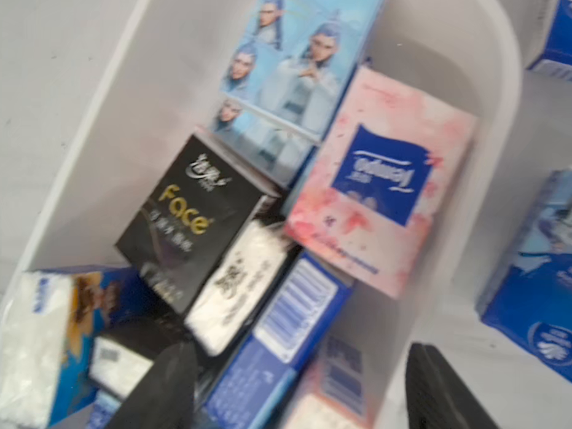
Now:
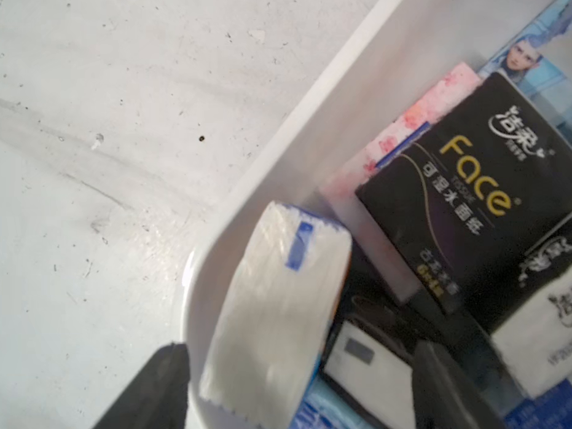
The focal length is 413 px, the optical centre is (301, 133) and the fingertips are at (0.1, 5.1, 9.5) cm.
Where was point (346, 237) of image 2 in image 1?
[72, 281]
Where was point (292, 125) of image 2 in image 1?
[49, 207]
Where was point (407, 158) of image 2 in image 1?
[142, 210]
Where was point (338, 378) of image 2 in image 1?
[98, 378]
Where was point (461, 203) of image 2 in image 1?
[176, 232]
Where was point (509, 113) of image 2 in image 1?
[199, 160]
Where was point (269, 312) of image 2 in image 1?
[20, 345]
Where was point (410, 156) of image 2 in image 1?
[144, 208]
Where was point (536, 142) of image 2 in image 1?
[218, 175]
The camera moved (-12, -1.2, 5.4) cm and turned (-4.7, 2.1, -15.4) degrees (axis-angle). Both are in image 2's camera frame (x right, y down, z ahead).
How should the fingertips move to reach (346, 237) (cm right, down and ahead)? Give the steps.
Match in image 1: (72, 281)
Lens distortion: small
Corrected for the turn = (72, 281) rotated by (4.7, -2.1, 15.4) degrees = (30, 179)
Disparity in x = 30 - 346 = -316 px
Pixels from centre = 30 - 301 = -271 px
Depth = (focal length * move right - pixels from centre * move ahead) / disparity = (413 * (-12) - (-271) * 5.4) / (-316) = (-4956 - (-1463.4)) / (-316) = -3492.6 / (-316) = 11.1 cm
Right of the camera ≈ 1.2 cm
Down from the camera ≈ 2.6 cm
From the fingertips = (right, down, depth) - fingertips = (1.2, 2.6, 11.1) - (0.1, 5.1, 9.5) = (1.1, -2.5, 1.6) cm
If I closed now, would that point be between the fingertips? no
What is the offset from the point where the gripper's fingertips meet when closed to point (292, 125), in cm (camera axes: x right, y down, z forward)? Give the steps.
Match in image 1: (49, 207)
Lens distortion: small
Corrected for the turn = (49, 207) rotated by (4.7, -2.1, 15.4) degrees = (23, 102)
Disparity in x = 23 - 292 = -269 px
Pixels from centre = 23 - 301 = -278 px
Depth = (focal length * move right - pixels from centre * move ahead) / disparity = (413 * (-12) - (-278) * 5.4) / (-269) = (-4956 - (-1501.2)) / (-269) = -3454.8 / (-269) = 12.8 cm
Right of the camera = (x - centre x) * depth / focal length = (292 - 301) * 12.8 / 413 = -0.3 cm
Down from the camera = (y - centre y) * depth / focal length = (125 - 133) * 12.8 / 413 = -0.2 cm
From the fingertips = (right, down, depth) - fingertips = (-0.3, -0.2, 12.8) - (0.1, 5.1, 9.5) = (-0.4, -5.3, 3.3) cm
If I closed now, would that point be between the fingertips? no
